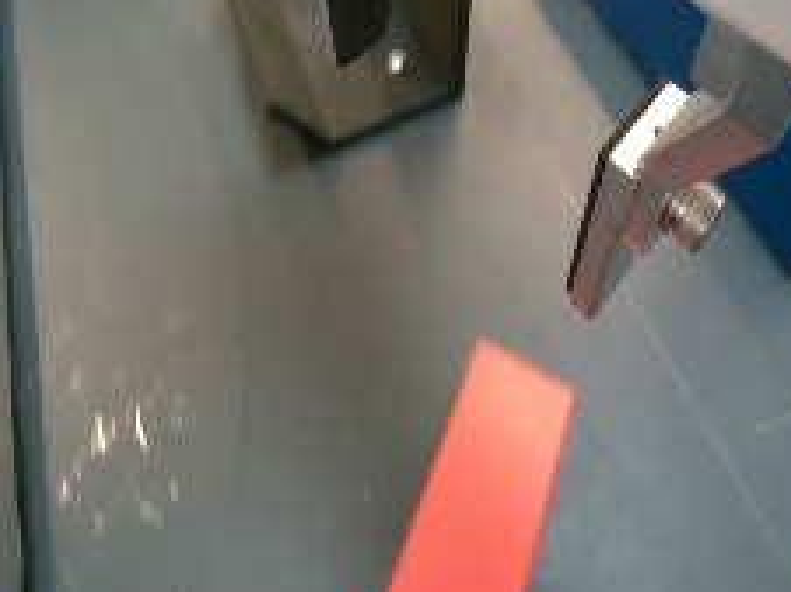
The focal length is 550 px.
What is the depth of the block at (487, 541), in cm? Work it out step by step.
True span ≈ 4.0 cm
Opposite edges: (413, 515), (532, 557)
Apparent span = √((532 - 413)² + (557 - 515)²) = 126 px
Depth = focal length · true span / apparent span = 550 · 4.0 / 126 = 17.5 cm
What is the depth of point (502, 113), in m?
0.300
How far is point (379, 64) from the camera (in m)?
0.302
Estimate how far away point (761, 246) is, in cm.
26.7
